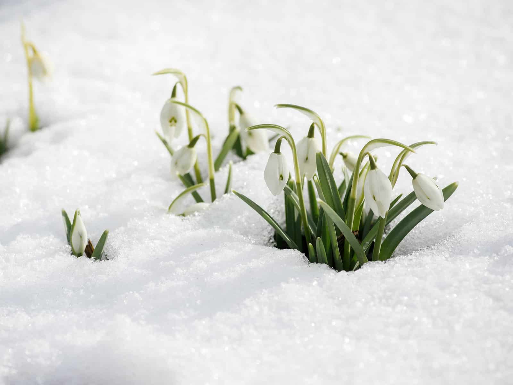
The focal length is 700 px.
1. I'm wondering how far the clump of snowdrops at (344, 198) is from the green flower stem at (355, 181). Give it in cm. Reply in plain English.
The segment joining the green flower stem at (355, 181) and the clump of snowdrops at (344, 198) has a length of 5.0cm.
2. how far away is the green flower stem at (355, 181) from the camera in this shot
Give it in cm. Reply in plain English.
From the lens, the green flower stem at (355, 181) is about 34.3cm away.
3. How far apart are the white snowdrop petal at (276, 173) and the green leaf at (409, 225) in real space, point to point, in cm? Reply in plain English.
distance from the white snowdrop petal at (276, 173) to the green leaf at (409, 225) is roughly 8.1cm
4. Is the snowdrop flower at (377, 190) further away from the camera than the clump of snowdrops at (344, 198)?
no
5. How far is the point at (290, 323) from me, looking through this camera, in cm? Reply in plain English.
From the viewpoint of this photo, the point at (290, 323) is 32.4cm away.
